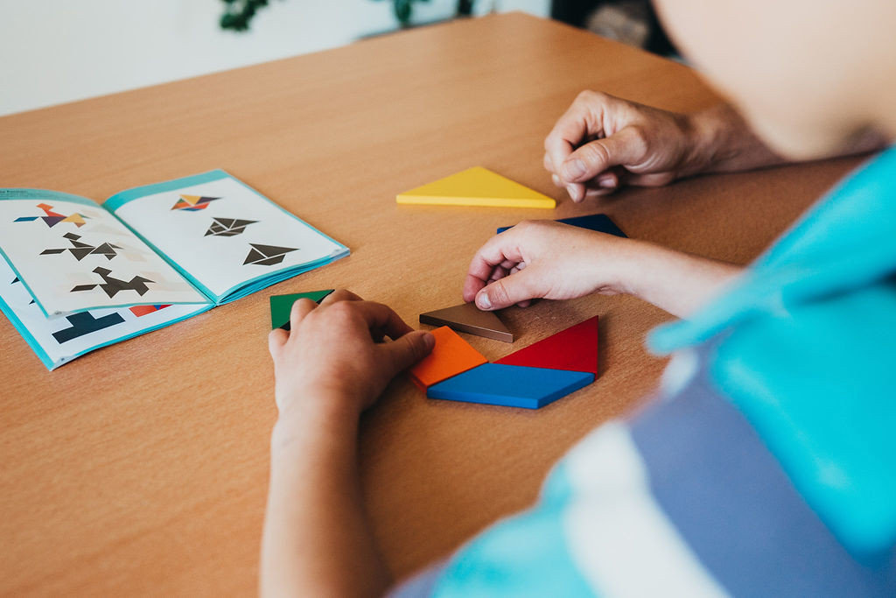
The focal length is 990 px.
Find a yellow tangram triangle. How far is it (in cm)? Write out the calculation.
Position in the image: (478, 191)
Opposite edges: (395, 196), (555, 201)
Apparent span = sqrt((555 - 395)**2 + (201 - 196)**2) = 160 px
True span ~ 10.9 cm
Depth = focal length * true span / apparent span = 990 * 10.9 / 160 = 67.4 cm
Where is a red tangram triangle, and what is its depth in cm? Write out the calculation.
Position in the image: (562, 349)
Opposite edges: (494, 362), (597, 342)
Apparent span = sqrt((597 - 494)**2 + (362 - 342)**2) = 105 px
True span ~ 5.6 cm
Depth = focal length * true span / apparent span = 990 * 5.6 / 105 = 52.8 cm
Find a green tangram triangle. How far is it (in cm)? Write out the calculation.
Position in the image: (287, 306)
Opposite edges: (270, 316), (332, 289)
Apparent span = sqrt((332 - 270)**2 + (316 - 289)**2) = 68 px
True span ~ 3.8 cm
Depth = focal length * true span / apparent span = 990 * 3.8 / 68 = 55.3 cm
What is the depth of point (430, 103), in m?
0.830
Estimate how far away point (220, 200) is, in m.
0.676
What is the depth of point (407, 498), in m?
0.468
